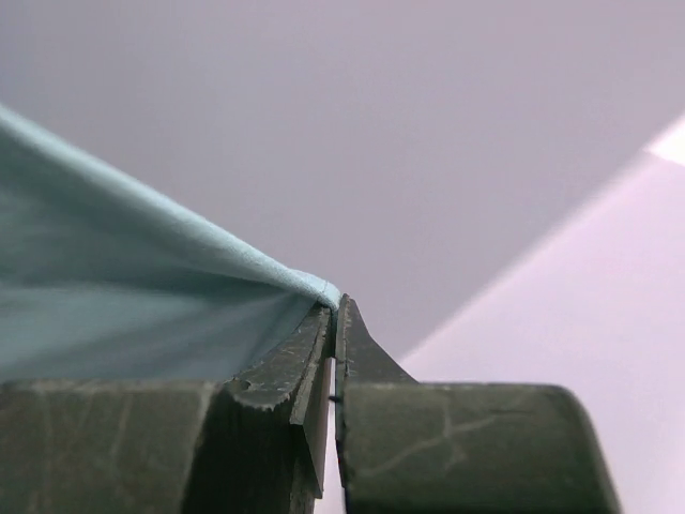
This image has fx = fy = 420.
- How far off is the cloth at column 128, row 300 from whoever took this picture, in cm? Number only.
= 14.9
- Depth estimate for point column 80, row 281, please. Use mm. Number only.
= 146
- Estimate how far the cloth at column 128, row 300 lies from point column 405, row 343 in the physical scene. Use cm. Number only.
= 70.7
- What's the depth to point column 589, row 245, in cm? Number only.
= 63.6
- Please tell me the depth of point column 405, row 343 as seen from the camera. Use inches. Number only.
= 32.1
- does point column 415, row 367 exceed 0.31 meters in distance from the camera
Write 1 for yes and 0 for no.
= 1
